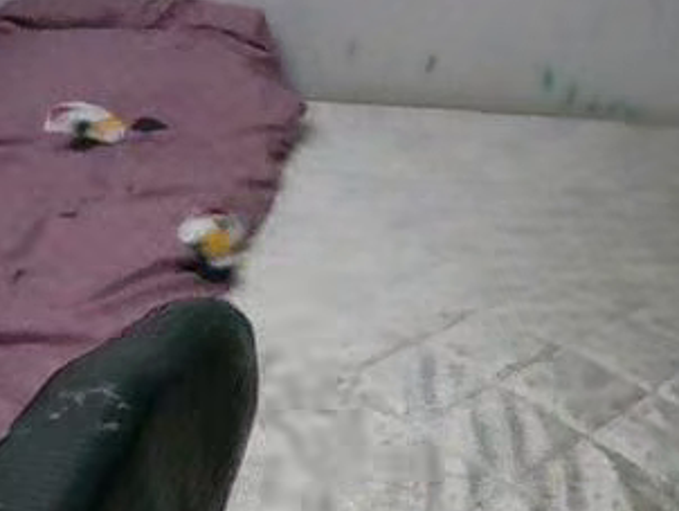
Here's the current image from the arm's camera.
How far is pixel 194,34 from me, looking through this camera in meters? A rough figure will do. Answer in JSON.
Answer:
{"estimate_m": 1.32}
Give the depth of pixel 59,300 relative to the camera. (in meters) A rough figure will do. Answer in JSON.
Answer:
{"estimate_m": 0.85}
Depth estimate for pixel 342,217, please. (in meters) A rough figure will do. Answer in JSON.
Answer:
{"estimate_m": 1.06}
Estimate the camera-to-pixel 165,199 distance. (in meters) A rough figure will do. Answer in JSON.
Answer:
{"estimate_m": 1.00}
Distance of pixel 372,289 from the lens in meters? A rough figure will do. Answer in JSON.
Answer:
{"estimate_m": 0.92}
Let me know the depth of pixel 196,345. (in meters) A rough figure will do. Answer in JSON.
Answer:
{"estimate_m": 0.09}
